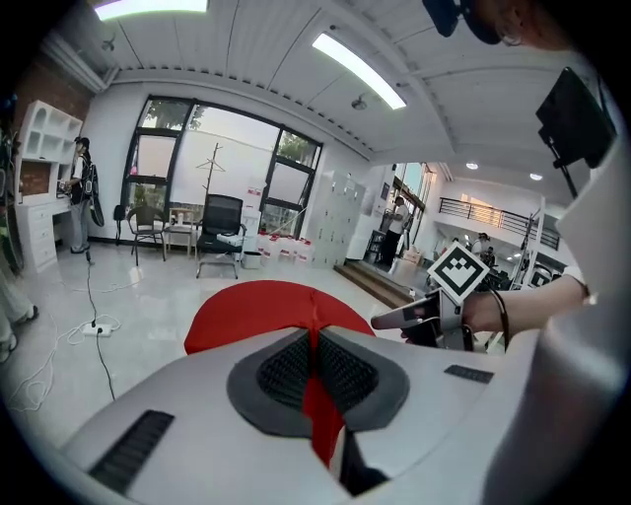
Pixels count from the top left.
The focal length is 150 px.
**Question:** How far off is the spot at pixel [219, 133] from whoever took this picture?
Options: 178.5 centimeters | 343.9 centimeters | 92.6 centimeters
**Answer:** 178.5 centimeters

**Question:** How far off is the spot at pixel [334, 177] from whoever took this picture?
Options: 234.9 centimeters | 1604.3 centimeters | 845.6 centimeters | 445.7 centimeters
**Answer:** 234.9 centimeters

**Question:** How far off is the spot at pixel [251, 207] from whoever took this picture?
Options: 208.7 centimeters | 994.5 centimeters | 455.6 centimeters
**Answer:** 208.7 centimeters

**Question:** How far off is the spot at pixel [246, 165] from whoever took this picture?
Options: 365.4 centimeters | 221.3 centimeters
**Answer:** 221.3 centimeters

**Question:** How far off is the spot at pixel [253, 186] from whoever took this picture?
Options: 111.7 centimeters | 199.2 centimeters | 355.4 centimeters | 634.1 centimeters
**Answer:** 199.2 centimeters

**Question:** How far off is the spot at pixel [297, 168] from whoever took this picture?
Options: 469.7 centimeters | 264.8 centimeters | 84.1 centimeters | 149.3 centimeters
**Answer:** 264.8 centimeters

